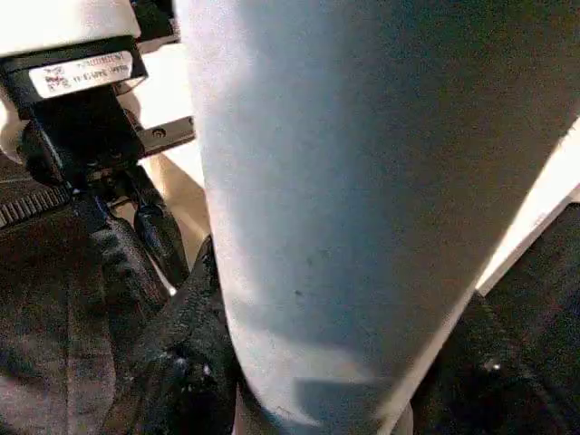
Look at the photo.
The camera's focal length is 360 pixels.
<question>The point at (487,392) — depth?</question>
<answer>In this image, the depth of the point at (487,392) is roughly 6.8 centimeters.</answer>
